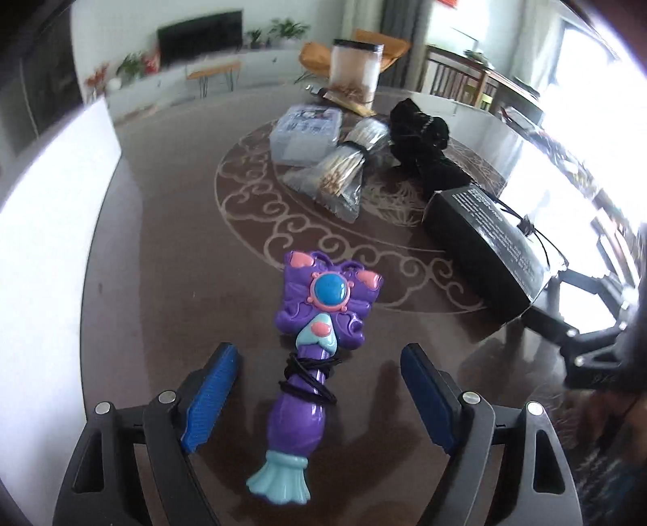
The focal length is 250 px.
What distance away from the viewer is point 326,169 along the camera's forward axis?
0.18m

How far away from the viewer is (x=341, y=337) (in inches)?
4.30

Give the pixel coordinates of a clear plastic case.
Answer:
[307,130]

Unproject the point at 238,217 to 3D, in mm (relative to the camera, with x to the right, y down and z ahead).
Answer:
(-57, -47, 172)

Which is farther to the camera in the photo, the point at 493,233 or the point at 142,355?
the point at 493,233

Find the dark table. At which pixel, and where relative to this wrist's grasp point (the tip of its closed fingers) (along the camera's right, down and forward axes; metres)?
(162,283), offset (-0.099, -0.034, 0.008)

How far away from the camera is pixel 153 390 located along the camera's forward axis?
10.5cm

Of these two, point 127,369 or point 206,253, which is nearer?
point 127,369

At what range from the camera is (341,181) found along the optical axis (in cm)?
17.3

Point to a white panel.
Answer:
(49, 243)

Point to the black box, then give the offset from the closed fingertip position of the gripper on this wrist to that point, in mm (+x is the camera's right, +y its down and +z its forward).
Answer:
(485, 239), offset (109, -62, 3)

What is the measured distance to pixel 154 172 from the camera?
205mm

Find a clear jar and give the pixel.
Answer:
(356, 69)

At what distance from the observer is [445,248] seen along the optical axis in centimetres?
16.5

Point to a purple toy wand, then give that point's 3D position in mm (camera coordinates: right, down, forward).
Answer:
(330, 295), at (6, 6, 112)

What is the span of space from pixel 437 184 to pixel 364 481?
207mm

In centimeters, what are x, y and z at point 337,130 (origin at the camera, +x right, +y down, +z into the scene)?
(1.8, -13.9, 20.0)

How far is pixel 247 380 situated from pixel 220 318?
3.8 cm

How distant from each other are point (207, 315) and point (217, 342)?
0.02m

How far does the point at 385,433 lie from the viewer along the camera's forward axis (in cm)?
10.4

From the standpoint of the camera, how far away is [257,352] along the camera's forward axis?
0.403 ft

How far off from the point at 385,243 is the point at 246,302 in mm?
99

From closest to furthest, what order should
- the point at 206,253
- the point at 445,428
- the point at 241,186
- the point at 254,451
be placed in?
the point at 445,428 → the point at 254,451 → the point at 206,253 → the point at 241,186
